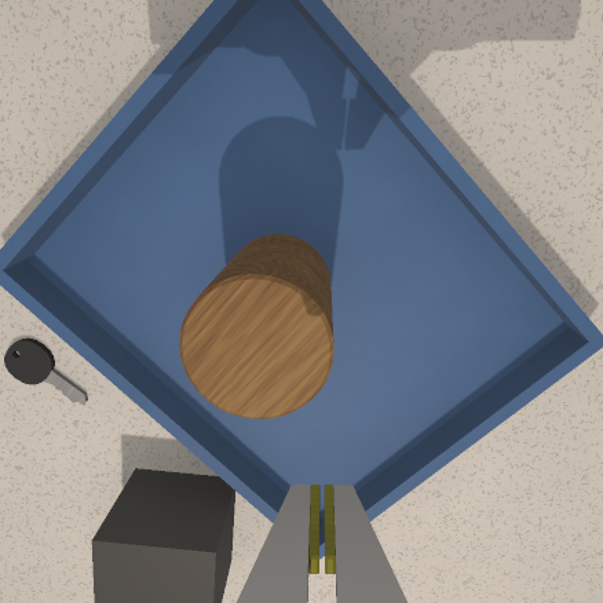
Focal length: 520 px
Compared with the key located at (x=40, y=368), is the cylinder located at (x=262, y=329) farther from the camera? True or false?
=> False
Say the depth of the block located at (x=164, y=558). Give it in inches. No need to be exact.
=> 9 inches
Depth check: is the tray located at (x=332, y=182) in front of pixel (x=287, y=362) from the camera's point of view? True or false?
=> False
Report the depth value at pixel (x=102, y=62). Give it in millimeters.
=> 230 millimeters
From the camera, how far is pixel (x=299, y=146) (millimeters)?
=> 232 millimeters
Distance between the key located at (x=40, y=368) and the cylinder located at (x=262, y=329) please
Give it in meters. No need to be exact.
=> 0.16 meters
